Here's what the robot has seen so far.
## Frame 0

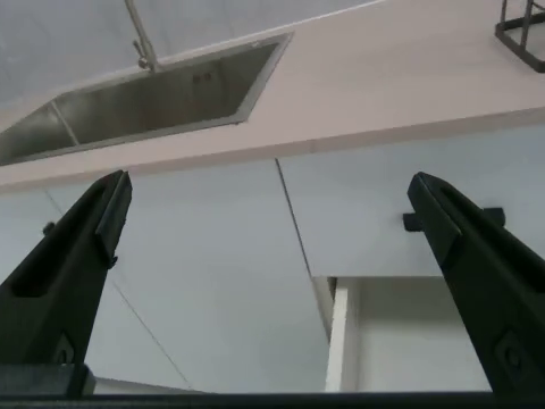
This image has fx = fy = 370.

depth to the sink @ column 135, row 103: 93cm
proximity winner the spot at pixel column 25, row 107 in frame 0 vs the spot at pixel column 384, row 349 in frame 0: the spot at pixel column 384, row 349 in frame 0
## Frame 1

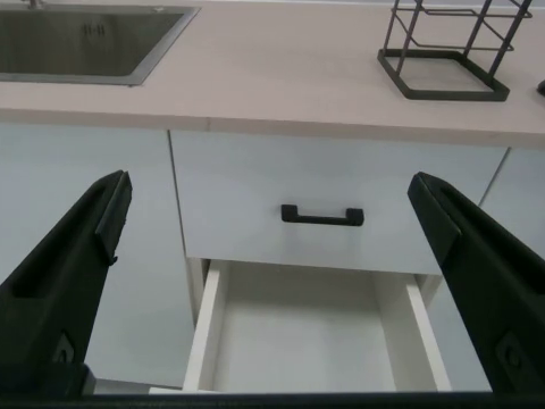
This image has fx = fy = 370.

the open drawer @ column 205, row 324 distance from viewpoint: 51cm
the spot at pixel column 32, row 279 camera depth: 8cm
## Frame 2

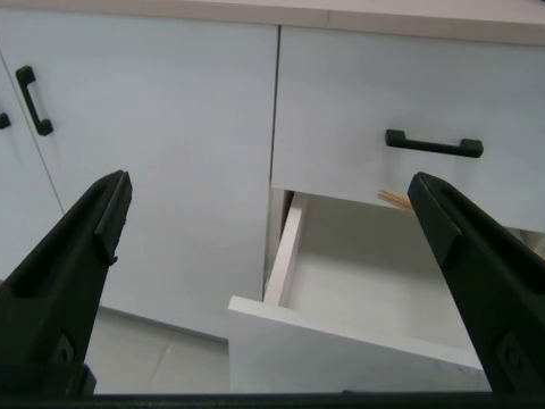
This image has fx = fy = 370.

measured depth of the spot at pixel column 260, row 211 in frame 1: 48cm
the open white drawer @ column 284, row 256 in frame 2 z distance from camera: 49cm
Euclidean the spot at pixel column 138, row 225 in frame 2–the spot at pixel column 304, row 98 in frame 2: 37cm
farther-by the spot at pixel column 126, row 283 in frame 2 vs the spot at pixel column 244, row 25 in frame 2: 35cm
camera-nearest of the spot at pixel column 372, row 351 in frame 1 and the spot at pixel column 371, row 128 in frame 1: the spot at pixel column 371, row 128 in frame 1
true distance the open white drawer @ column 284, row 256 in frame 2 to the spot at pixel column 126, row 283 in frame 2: 42cm
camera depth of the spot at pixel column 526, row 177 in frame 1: 44cm
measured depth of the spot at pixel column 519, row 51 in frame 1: 61cm
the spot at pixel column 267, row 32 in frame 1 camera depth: 65cm
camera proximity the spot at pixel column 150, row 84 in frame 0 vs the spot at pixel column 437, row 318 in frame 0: the spot at pixel column 437, row 318 in frame 0
